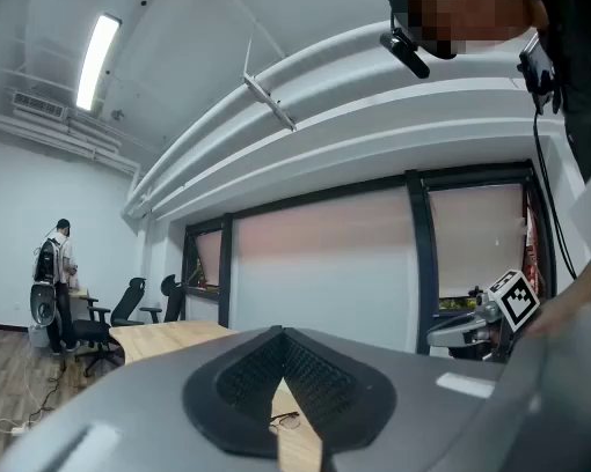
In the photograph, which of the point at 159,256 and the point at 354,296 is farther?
the point at 159,256

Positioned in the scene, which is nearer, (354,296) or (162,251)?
(354,296)

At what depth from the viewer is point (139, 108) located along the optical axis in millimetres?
1616

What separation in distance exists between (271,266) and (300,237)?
378mm

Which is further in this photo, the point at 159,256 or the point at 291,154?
the point at 159,256

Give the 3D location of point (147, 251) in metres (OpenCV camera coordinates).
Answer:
(-2.423, 0.239, 2.314)

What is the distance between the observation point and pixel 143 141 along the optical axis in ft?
7.291

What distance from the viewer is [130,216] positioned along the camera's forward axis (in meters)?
2.350

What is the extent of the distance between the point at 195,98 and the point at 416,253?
9.638 ft

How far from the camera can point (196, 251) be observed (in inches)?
91.80

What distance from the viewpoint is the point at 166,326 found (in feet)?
3.286

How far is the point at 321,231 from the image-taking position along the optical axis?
4.500 feet

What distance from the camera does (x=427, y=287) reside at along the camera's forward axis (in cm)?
87.5

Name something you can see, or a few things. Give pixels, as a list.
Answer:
- standing person (56, 263)
- glasses (284, 418)

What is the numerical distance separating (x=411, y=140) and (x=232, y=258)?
183.4cm

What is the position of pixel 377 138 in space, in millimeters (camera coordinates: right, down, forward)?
(482, -573, 916)

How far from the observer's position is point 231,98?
0.748m

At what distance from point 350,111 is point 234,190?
3.506 feet
